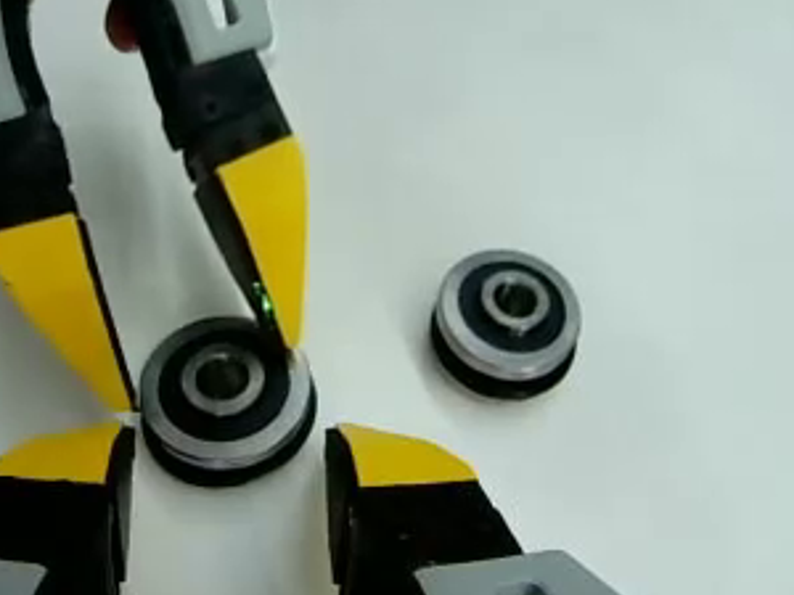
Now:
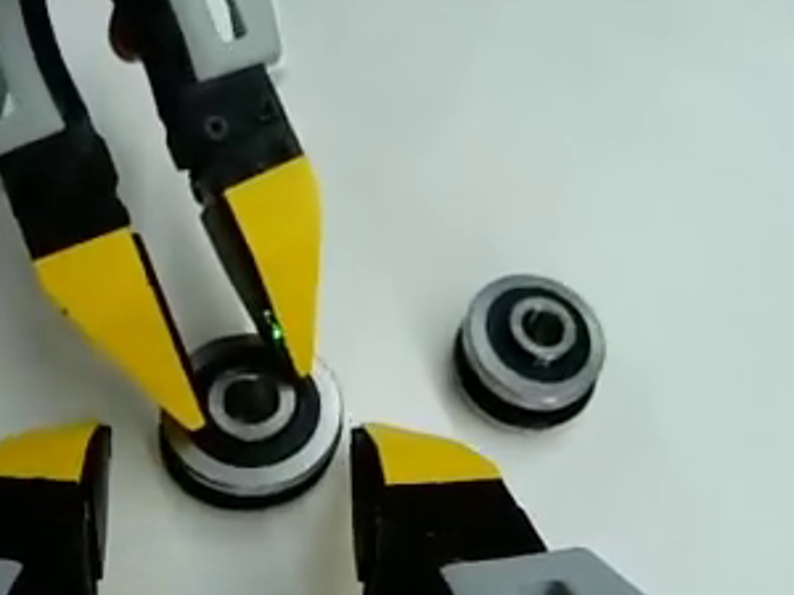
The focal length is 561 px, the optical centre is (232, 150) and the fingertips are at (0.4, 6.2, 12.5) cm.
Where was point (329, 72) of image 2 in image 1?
[323, 59]
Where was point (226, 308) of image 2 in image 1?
[215, 283]
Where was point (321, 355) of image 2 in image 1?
[300, 332]
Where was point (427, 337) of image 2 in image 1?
[405, 312]
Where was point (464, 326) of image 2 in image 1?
[438, 300]
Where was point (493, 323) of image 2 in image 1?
[465, 298]
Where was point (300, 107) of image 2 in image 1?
[290, 93]
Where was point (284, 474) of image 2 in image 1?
[258, 446]
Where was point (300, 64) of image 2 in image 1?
[290, 50]
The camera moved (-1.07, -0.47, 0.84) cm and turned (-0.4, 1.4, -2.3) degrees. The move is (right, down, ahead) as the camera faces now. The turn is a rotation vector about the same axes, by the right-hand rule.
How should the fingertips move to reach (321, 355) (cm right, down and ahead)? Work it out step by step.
In image 1: (300, 332)
Lens distortion: small
Corrected for the turn = (300, 332) rotated by (0.4, -1.4, 2.3) degrees = (279, 330)
Shift in x = 279 - 321 = -42 px
Pixels from centre = 279 - 232 = 47 px
Depth = (focal length * move right - pixels from centre * move ahead) / shift = (561 * (-1.07) - 47 * 0.84) / (-42) = (-600.27 - 39.48) / (-42) = -639.75 / (-42) = 15.2 cm
Right of the camera: about 2.5 cm
Down from the camera: about 5.9 cm
From the fingertips = (right, down, depth) - fingertips = (2.5, 5.9, 15.2) - (0.4, 6.2, 12.5) = (2.1, -0.3, 2.7) cm
Between the fingers? no
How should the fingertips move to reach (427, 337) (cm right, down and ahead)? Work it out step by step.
In image 1: (405, 312)
Lens distortion: too large to triangulate
Depth by eye: about 15.1 cm
Right of the camera: about 5.7 cm
Down from the camera: about 5.5 cm
From the fingertips = (right, down, depth) - fingertips = (5.7, 5.5, 15.1) - (0.4, 6.2, 12.5) = (5.3, -0.7, 2.6) cm
Between the fingers? no
